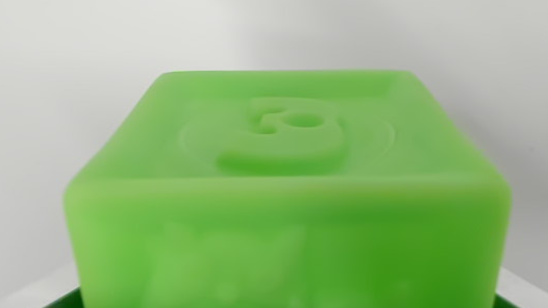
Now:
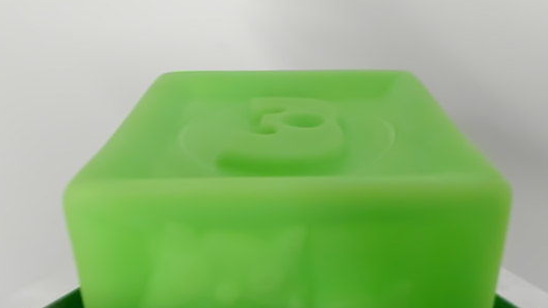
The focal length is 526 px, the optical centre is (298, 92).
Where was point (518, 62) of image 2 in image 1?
out of view
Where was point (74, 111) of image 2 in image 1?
[45, 54]
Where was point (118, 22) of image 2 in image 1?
out of view
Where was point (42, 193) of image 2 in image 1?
[7, 154]
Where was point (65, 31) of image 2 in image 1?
out of view
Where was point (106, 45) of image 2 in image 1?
out of view
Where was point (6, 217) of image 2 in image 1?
out of view
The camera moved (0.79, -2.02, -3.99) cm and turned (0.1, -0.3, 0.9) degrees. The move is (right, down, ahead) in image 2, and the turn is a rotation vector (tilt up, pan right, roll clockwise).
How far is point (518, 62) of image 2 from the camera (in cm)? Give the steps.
Match in image 1: out of view, so can't triangulate
Estimated depth ≈ 22.7 cm
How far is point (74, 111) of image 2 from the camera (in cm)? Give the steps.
Match in image 1: (45, 54)
Lens distortion: small
Without the rotation = (45, 54) rotated by (-0.1, 0.3, -0.9) degrees = (48, 59)
Parallax in y = 59 - 111 = -52 px
Pixels from centre = 59 - 92 = -33 px
Depth = (focal length × move down - pixels from centre × move ahead) / parallax = (526 × (-2.02) - (-33) × (-3.99)) / (-52) = (-1062.52 - 131.67) / (-52) = -1194.19 / (-52) = 23.0 cm
